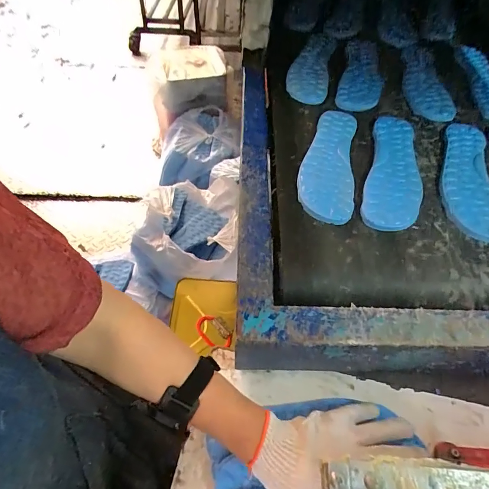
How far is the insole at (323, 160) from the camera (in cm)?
54.8
